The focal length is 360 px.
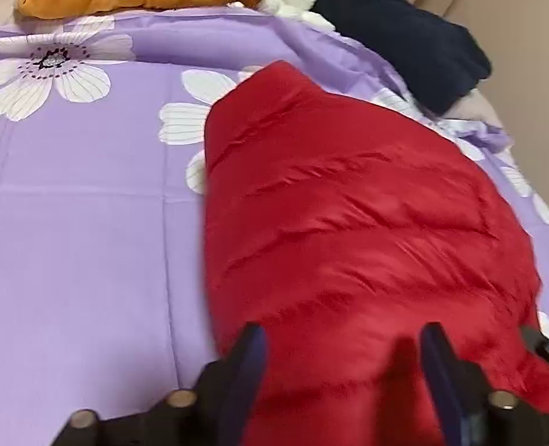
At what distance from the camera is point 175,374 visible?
21.3 centimetres

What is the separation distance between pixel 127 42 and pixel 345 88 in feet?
0.951

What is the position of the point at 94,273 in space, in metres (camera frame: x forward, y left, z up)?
(0.242, 0.137, -0.035)

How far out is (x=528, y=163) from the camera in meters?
0.997

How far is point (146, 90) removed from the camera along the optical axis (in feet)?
1.198

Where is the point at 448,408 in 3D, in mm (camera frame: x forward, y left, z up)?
(70, -41, -45)

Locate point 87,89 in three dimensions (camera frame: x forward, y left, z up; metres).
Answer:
(0.340, 0.217, 0.147)

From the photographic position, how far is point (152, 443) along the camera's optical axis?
0.202 ft

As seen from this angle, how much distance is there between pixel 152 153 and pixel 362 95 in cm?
29.7

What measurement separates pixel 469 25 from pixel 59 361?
1661 millimetres

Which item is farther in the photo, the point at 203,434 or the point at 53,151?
the point at 53,151

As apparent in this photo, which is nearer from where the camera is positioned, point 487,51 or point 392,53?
point 392,53

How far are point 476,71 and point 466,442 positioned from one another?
558mm

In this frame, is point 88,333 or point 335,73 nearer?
point 88,333

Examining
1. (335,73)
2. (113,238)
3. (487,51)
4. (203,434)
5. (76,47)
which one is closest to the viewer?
(203,434)

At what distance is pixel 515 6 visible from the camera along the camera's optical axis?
3.167 feet

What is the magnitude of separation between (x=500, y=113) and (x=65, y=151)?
1352 millimetres

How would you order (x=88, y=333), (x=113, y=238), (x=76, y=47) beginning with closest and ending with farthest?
(x=88, y=333)
(x=113, y=238)
(x=76, y=47)

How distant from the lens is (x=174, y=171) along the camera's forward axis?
1.055ft

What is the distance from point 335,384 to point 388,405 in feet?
0.065

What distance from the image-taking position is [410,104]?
0.475m

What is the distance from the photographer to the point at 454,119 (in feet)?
1.749

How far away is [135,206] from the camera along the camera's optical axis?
29.0cm
